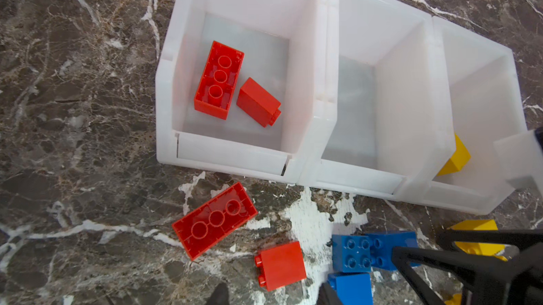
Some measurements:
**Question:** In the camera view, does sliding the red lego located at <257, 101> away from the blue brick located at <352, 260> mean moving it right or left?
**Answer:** left

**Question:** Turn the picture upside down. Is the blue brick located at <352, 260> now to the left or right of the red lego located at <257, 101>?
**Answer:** left

